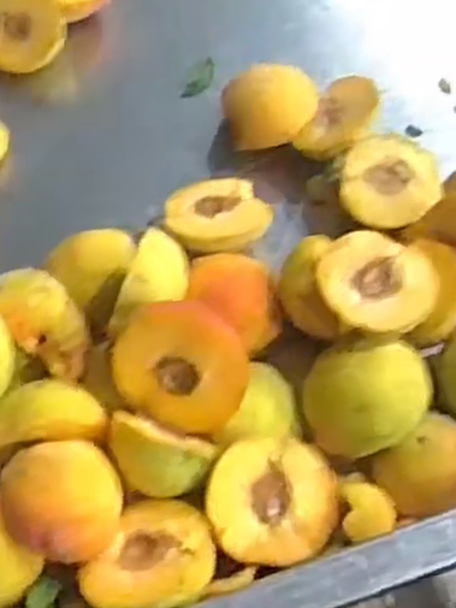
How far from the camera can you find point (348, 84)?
1.764 ft

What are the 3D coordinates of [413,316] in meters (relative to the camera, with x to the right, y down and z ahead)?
(0.094, 0.005, 0.445)

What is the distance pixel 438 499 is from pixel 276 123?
0.241 m

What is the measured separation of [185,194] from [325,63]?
0.169 m

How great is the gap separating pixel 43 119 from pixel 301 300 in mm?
270

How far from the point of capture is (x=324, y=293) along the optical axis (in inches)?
17.52

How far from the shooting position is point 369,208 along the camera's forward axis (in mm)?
505

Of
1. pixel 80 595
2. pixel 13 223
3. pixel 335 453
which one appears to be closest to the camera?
pixel 80 595

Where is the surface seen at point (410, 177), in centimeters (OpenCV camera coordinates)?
(10.9, -7.6, 51.8)

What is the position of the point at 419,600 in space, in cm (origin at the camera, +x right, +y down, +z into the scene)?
(12.3, 19.1, 58.8)

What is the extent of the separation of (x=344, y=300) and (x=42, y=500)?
17.9 cm

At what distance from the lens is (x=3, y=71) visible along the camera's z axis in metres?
0.594

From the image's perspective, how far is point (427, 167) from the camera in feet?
1.739

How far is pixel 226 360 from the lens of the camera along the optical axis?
1.389 ft

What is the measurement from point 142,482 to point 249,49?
1.142 ft

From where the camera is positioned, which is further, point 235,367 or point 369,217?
point 369,217

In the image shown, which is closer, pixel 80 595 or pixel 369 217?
pixel 80 595

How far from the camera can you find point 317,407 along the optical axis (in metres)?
0.450

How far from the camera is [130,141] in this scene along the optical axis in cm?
62.2

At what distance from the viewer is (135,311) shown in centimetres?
43.0

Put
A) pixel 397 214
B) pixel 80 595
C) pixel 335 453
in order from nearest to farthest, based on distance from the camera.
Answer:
pixel 80 595, pixel 335 453, pixel 397 214

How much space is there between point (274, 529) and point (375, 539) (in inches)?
1.89
